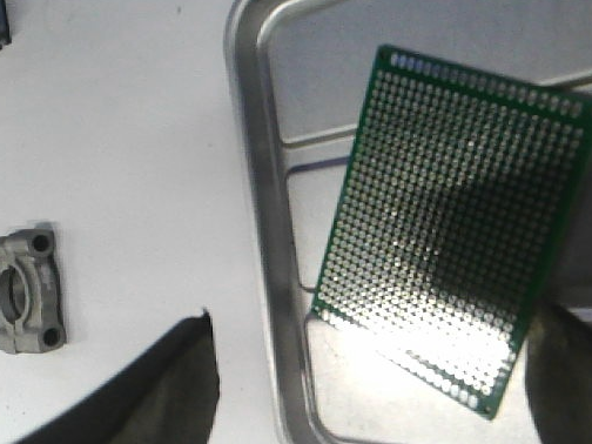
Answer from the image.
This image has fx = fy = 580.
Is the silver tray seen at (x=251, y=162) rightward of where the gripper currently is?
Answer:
no
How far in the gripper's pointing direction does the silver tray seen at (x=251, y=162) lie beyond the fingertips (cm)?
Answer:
6.9
